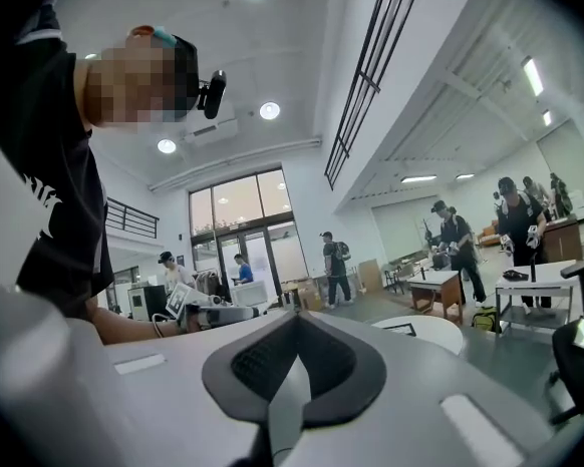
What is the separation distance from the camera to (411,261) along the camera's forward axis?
3894 mm

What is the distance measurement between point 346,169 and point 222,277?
4.363 metres

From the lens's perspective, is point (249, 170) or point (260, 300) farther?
point (249, 170)

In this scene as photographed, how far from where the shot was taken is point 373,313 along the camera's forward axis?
7.095ft

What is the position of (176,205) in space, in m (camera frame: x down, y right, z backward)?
(-0.937, -3.948, -4.400)

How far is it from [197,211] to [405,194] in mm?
7273

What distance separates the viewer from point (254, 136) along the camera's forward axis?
4.544 m

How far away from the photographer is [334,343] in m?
0.103

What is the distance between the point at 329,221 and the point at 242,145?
12.638ft

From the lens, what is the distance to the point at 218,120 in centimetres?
327.7

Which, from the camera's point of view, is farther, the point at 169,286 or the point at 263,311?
the point at 169,286

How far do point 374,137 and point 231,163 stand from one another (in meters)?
4.254

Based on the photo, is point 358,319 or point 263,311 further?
point 358,319

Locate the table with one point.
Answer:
[435,333]

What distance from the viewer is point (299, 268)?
14.141 ft

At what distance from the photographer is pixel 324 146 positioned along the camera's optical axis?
4297 mm

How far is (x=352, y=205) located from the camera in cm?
439.6

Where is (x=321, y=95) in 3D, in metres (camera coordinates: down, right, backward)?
(-3.441, 0.708, -2.933)
